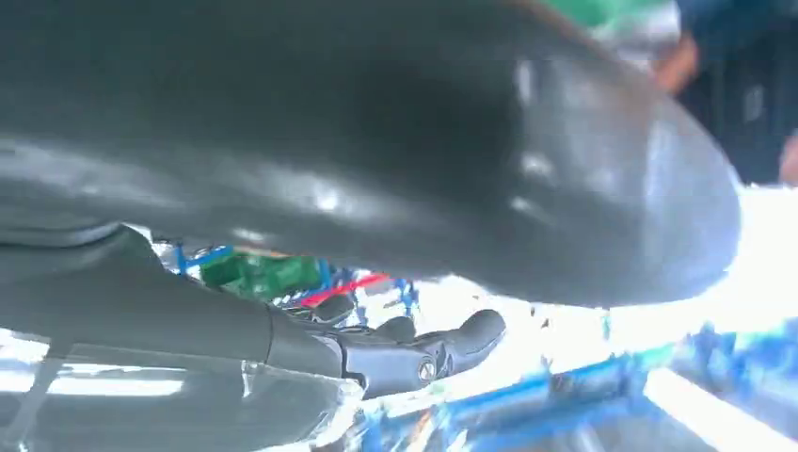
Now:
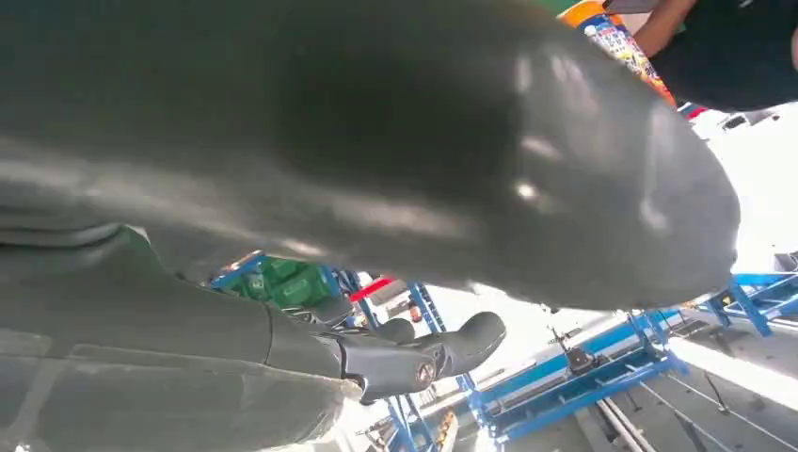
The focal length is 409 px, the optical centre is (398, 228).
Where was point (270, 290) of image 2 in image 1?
[264, 270]
